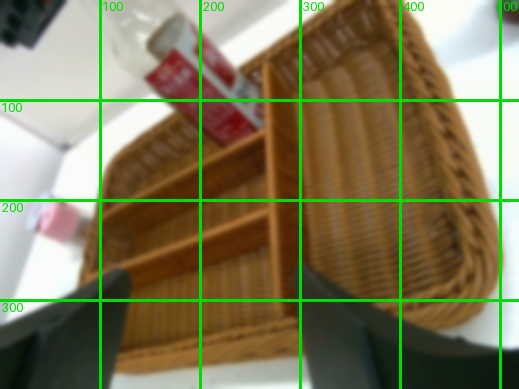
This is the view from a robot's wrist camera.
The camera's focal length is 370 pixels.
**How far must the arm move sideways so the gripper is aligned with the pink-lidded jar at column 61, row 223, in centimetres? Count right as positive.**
-19.6

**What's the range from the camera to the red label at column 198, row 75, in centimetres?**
28.8

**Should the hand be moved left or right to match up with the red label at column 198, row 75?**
left

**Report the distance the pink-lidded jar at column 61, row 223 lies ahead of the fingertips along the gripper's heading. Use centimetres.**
21.9

